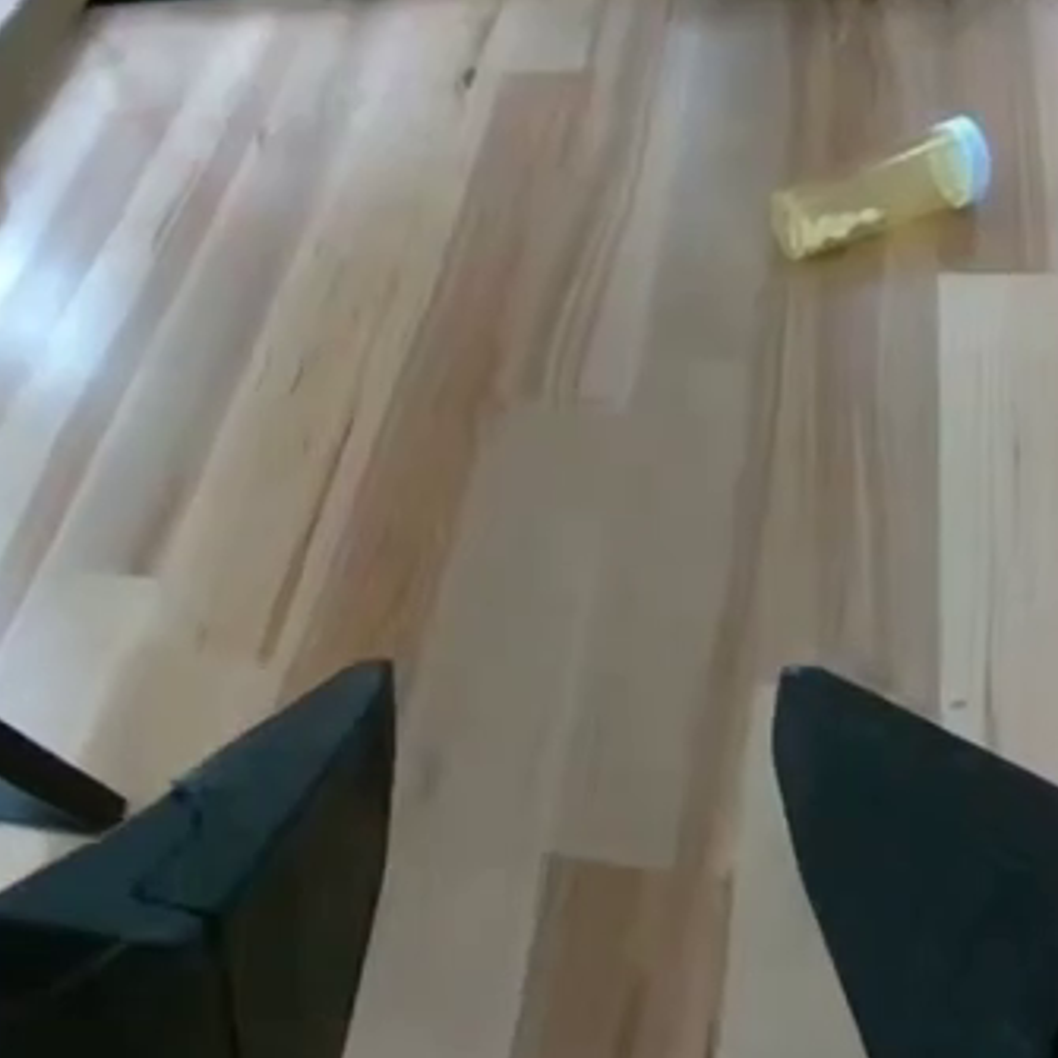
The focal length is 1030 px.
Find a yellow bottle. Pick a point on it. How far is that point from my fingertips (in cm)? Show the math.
Where the fingertips would meet: at (606, 714), depth ≈ 11.0 cm
Yellow bottle: at (930, 178), depth ≈ 31.3 cm
Forward = object depth − fingertip depth = 31.3 − 11.0 = 20.3 cm
Right of the fingertips ≈ 11.9 cm
Down from the fingertips ≈ -12.9 cm
Total distance = √(forward² + right² + down²) = √(20.3² + 11.9² + (-12.9)²) = 26.8 cm
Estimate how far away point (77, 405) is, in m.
0.35
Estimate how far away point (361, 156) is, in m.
0.40
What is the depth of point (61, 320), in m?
0.38
